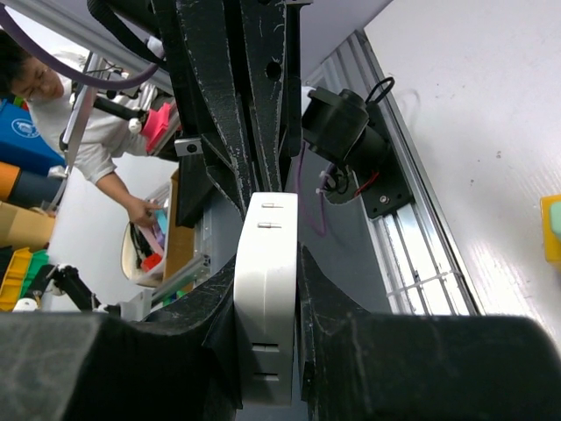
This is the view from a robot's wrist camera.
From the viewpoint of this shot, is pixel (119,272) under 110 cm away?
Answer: No
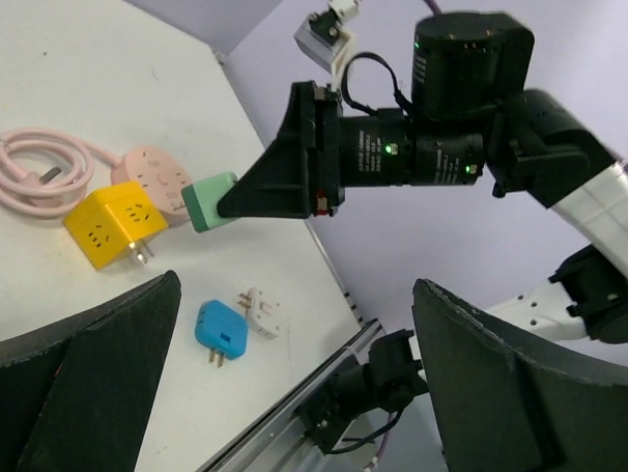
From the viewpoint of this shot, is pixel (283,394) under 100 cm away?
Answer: Yes
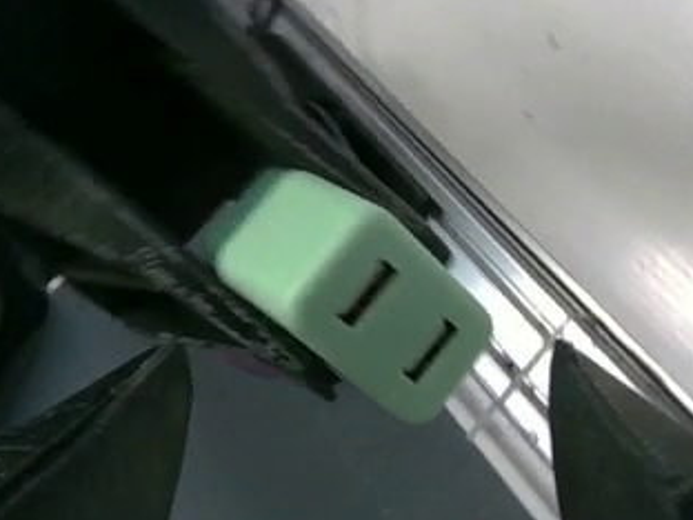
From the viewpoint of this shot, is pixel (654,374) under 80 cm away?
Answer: Yes
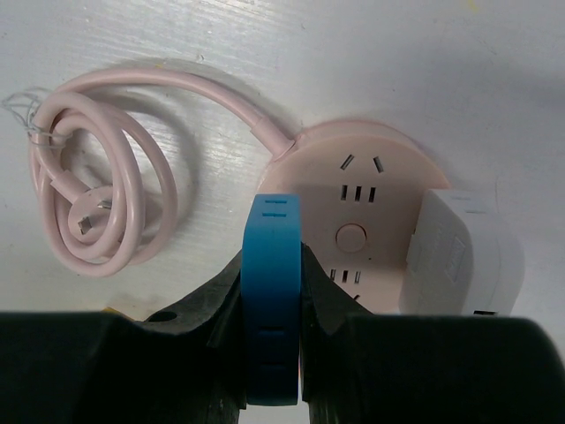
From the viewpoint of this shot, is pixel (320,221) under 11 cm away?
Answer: No
